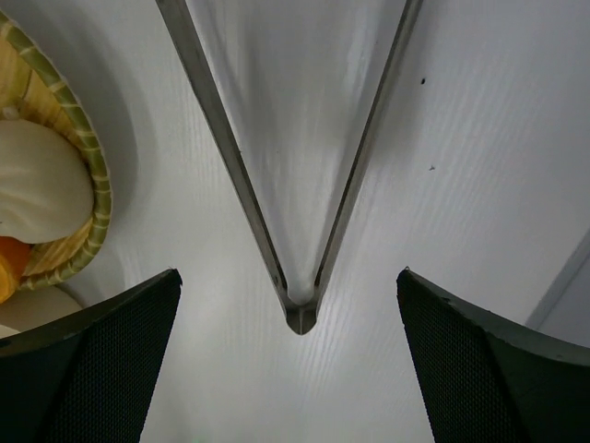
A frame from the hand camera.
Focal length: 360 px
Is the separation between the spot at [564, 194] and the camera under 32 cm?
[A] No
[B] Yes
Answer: [B]
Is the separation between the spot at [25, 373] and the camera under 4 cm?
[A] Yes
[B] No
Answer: [B]
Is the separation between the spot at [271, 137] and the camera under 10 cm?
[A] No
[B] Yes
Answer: [A]
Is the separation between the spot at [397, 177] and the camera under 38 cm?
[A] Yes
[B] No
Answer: [A]
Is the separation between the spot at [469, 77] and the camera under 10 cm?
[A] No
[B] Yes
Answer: [A]
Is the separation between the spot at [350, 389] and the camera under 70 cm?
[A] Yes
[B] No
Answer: [A]
